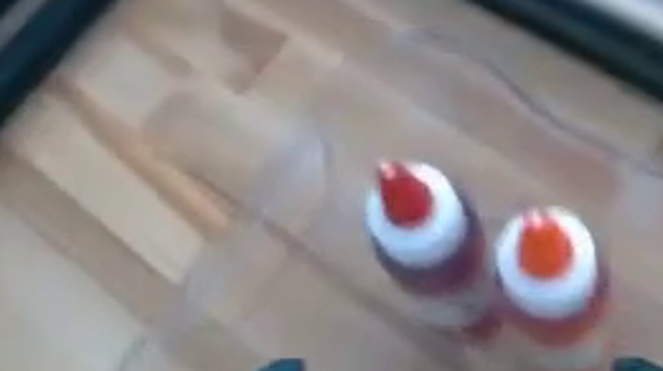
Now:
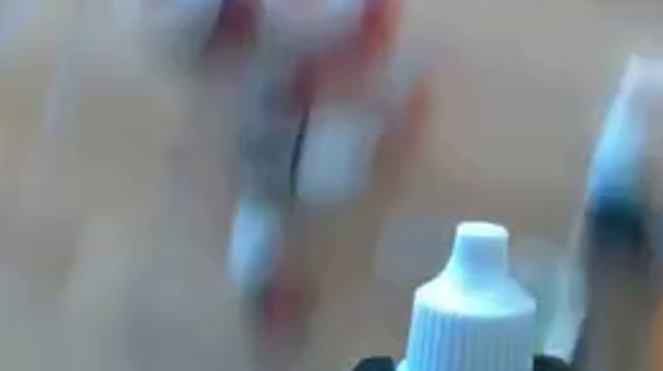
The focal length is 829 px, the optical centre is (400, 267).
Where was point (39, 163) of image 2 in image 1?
[239, 290]
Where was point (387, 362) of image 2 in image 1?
on the gripper
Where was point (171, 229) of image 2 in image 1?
out of view
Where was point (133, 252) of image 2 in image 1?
out of view
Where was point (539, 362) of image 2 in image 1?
on the gripper
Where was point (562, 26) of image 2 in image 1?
out of view
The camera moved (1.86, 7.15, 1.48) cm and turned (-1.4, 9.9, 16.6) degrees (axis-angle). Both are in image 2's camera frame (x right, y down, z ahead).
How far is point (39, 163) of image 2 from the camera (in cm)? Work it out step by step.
Match in image 1: (239, 290)
Lens distortion: small
With the camera's turn undone = (239, 290) rotated by (1.4, -9.9, -16.6) degrees = (97, 339)
Parallax in y = 339 - 163 = 176 px
Pixels from centre = 339 - 267 = 72 px
Depth = (focal length * move down - pixels from centre * move ahead) / parallax = (829 * 7.15 - 72 * 1.48) / 176 = (5927.35 - 106.56) / 176 = 5820.79 / 176 = 33.1 cm
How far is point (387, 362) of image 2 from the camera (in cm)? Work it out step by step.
Match in image 1: it moves with the camera, so can't triangulate
Depth ≈ 10.5 cm
